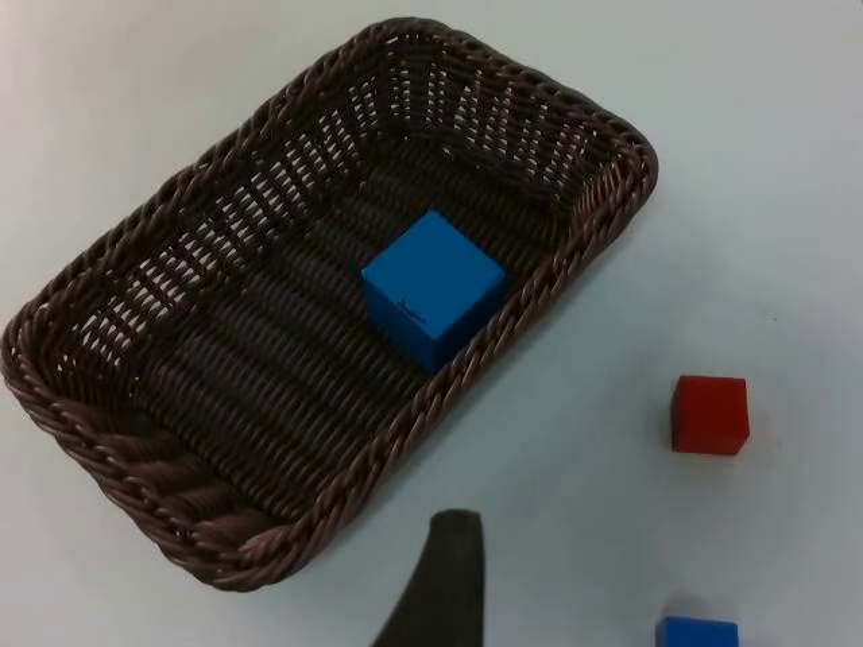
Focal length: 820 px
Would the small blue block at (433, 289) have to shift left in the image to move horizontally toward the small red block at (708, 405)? no
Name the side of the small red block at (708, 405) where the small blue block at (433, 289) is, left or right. left
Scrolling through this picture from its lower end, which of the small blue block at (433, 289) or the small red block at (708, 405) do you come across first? the small red block
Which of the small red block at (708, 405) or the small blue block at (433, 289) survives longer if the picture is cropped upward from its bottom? the small blue block
